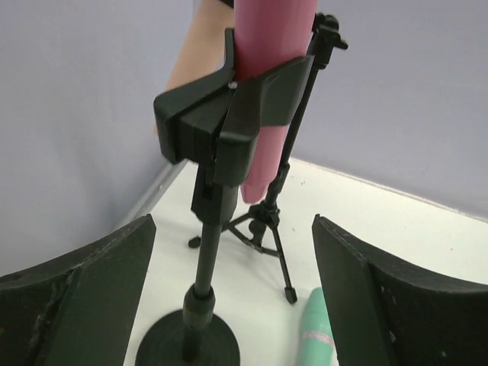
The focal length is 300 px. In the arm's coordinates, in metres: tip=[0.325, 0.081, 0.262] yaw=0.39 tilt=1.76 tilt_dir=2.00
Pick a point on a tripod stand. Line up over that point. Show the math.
Tripod stand: at (263, 215)
Where the gripper would land: (233, 224)
Error right in the image ≈ 0.061 m
Error up in the image ≈ 0.173 m
Image right, in the arm's axes = (cos(yaw), sin(yaw)) = (cos(0.39), sin(0.39)) = (0.925, 0.380)
Image up, in the arm's axes = (-sin(yaw), cos(yaw)) = (-0.380, 0.925)
Move = error right × image right + error up × image up = 0.061 × (0.925, 0.380) + 0.173 × (-0.380, 0.925) = (-0.009, 0.183) m
Target = tip + move = (0.325, 0.081) + (-0.009, 0.183) = (0.316, 0.264) m
Distance to move = √((-0.009)² + 0.183²) = 0.183 m
Already lined up (within 0.02 m)? 0.183 ≥ 0.02, so no
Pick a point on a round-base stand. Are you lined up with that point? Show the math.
Round-base stand: at (162, 346)
Where the gripper would land: (233, 224)
Error right in the image ≈ -0.036 m
Error up in the image ≈ 0.032 m, after correcting for the viewing angle (in raw pixels, the point is below the landing spot)
Image right, in the arm's axes = (cos(yaw), sin(yaw)) = (cos(0.39), sin(0.39)) = (0.925, 0.380)
Image up, in the arm's axes = (-sin(yaw), cos(yaw)) = (-0.380, 0.925)
Move = error right × image right + error up × image up = -0.036 × (0.925, 0.380) + 0.032 × (-0.380, 0.925) = (-0.045, 0.016) m
Target = tip + move = (0.325, 0.081) + (-0.045, 0.016) = (0.280, 0.097) m
Distance to move = √((-0.045)² + 0.016²) = 0.048 m
Lined up (within 0.02 m)? 0.048 ≥ 0.02, so no
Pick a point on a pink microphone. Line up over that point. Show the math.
Pink microphone: at (273, 28)
Where the gripper would land: (233, 224)
Error right in the image ≈ 0.001 m
Error up in the image ≈ 0.031 m
Image right, in the arm's axes = (cos(yaw), sin(yaw)) = (cos(0.39), sin(0.39)) = (0.925, 0.380)
Image up, in the arm's axes = (-sin(yaw), cos(yaw)) = (-0.380, 0.925)
Move = error right × image right + error up × image up = 0.001 × (0.925, 0.380) + 0.031 × (-0.380, 0.925) = (-0.011, 0.029) m
Target = tip + move = (0.325, 0.081) + (-0.011, 0.029) = (0.314, 0.110) m
Distance to move = √((-0.011)² + 0.029²) = 0.031 m
Already lined up (within 0.02 m)? 0.031 ≥ 0.02, so no
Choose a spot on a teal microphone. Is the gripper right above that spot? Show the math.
Teal microphone: at (316, 351)
Where the gripper would land: (233, 224)
Error right in the image ≈ 0.127 m
Error up in the image ≈ 0.033 m, after correcting for the viewing angle (in raw pixels, the point is below the landing spot)
Image right, in the arm's axes = (cos(yaw), sin(yaw)) = (cos(0.39), sin(0.39)) = (0.925, 0.380)
Image up, in the arm's axes = (-sin(yaw), cos(yaw)) = (-0.380, 0.925)
Move = error right × image right + error up × image up = 0.127 × (0.925, 0.380) + 0.033 × (-0.380, 0.925) = (0.105, 0.079) m
Target = tip + move = (0.325, 0.081) + (0.105, 0.079) = (0.430, 0.160) m
Distance to move = √(0.105² + 0.079²) = 0.131 m
Lined up (within 0.02 m)? 0.131 ≥ 0.02, so no
